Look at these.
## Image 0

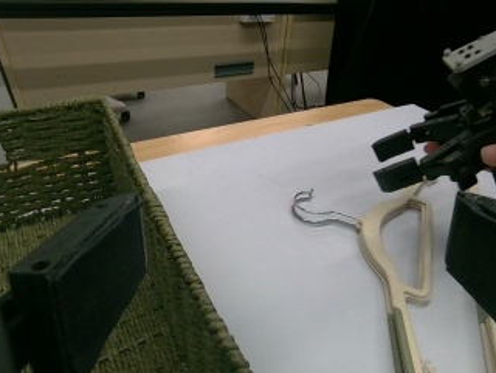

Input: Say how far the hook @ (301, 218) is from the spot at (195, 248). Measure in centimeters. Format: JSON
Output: {"result_cm": 12.3}
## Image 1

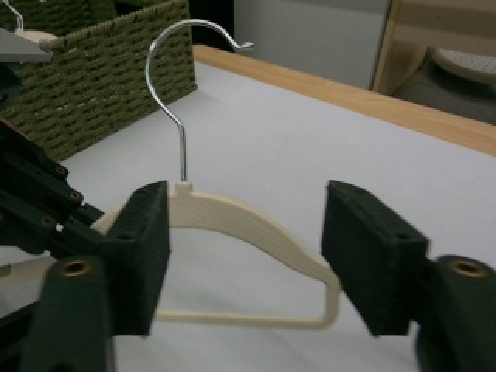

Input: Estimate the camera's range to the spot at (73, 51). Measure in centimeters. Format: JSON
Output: {"result_cm": 32.0}
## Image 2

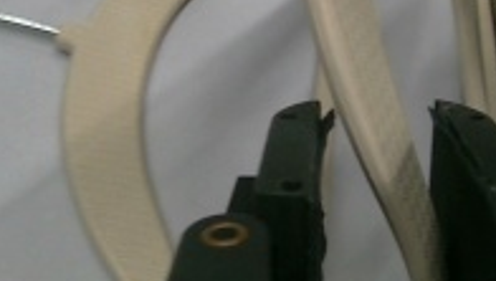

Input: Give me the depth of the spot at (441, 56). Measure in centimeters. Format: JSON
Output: {"result_cm": 17.7}
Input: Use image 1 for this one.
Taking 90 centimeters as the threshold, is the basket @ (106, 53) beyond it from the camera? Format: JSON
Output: {"result": false}
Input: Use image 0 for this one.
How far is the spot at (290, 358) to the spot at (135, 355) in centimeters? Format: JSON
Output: {"result_cm": 11.2}
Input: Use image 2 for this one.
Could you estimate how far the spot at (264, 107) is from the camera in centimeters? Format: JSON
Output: {"result_cm": 15.3}
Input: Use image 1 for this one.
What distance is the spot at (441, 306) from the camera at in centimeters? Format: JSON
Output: {"result_cm": 6.5}
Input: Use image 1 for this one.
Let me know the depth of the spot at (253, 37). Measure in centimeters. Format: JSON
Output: {"result_cm": 160.2}
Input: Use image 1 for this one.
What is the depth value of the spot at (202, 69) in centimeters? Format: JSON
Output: {"result_cm": 52.5}
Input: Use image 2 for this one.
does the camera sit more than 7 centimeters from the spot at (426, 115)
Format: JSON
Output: {"result": true}
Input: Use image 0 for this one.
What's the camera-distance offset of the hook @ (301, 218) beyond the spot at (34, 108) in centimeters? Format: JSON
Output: {"result_cm": 7.9}
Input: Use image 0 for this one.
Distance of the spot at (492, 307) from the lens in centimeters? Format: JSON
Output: {"result_cm": 7.8}
